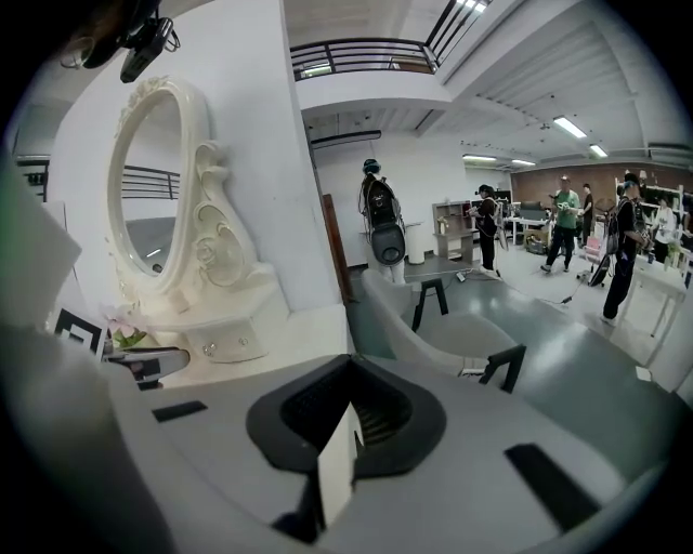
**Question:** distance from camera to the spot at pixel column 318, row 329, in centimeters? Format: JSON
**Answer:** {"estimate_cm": 29.5}

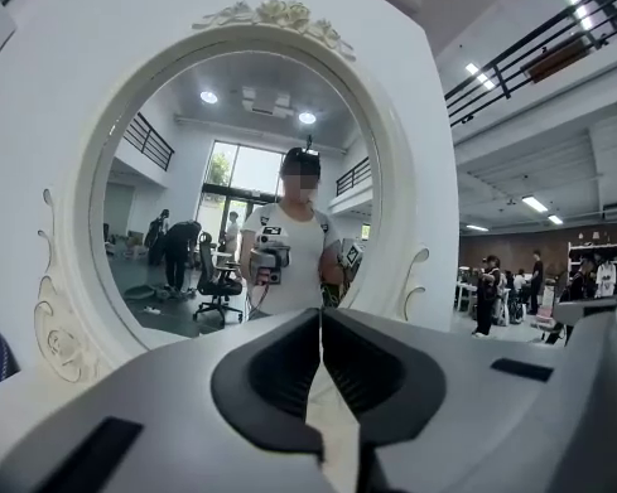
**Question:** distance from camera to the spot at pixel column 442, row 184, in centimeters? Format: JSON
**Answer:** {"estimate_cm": 34.0}

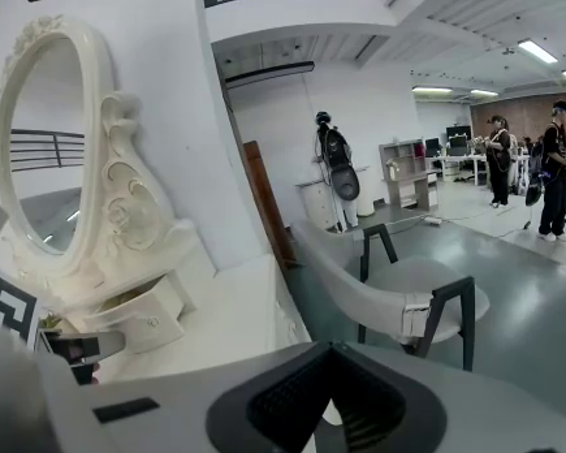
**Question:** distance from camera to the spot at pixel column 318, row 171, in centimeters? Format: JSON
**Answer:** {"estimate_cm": 308.2}

